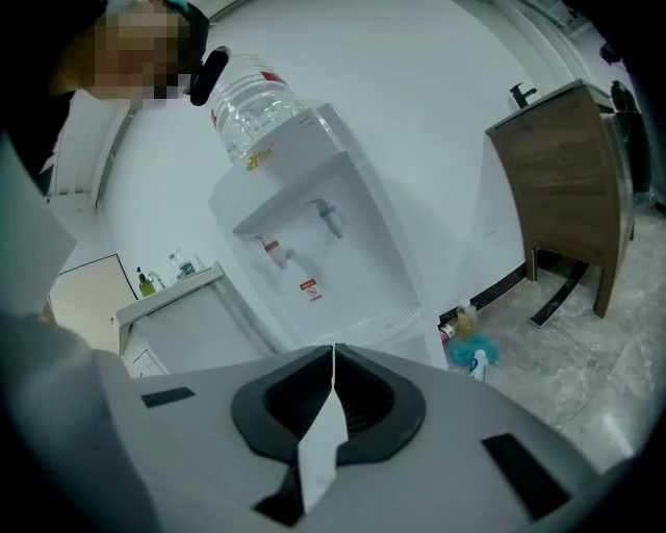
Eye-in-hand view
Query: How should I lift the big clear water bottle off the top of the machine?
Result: Grip it firmly with both hands and lift it straight up, keeping ready to tip it upright in case water is left inside.
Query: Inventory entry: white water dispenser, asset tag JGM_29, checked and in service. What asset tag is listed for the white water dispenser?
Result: JGM_29
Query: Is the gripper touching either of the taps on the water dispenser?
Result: No, neither tap
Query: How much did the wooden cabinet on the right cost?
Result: Can't tell from the photo
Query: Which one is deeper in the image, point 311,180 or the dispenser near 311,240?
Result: the dispenser near 311,240
